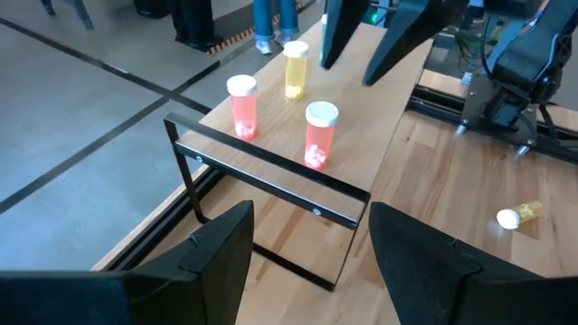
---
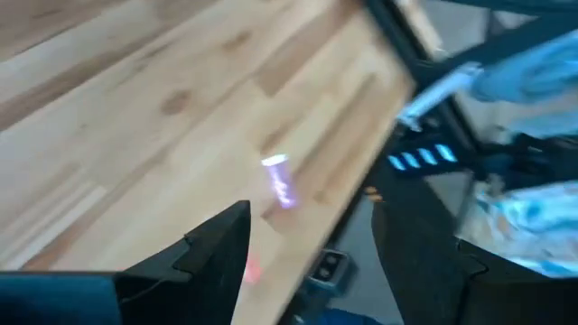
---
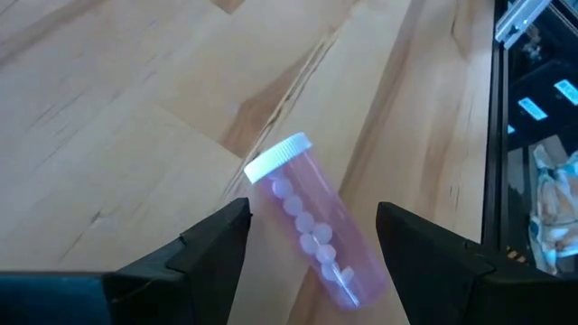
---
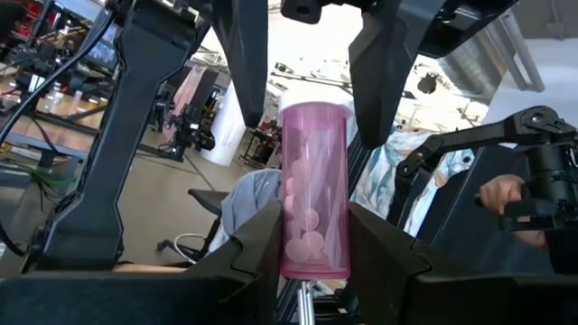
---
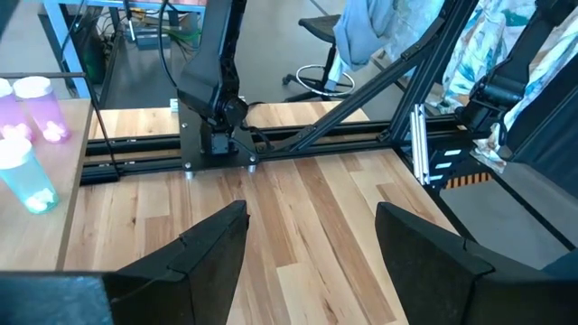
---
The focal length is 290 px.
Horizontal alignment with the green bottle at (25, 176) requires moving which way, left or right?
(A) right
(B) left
(B) left
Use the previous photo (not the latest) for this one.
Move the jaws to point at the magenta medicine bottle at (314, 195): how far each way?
0.2 centimetres left, then 1.4 centimetres up.
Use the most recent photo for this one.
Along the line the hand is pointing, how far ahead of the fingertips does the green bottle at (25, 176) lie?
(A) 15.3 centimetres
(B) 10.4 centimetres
(B) 10.4 centimetres
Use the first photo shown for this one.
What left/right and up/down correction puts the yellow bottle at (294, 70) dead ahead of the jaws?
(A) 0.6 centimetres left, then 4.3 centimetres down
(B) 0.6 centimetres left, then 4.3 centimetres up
(B) 0.6 centimetres left, then 4.3 centimetres up
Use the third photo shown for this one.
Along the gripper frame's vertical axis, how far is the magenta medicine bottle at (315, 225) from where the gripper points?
0.4 centimetres down.
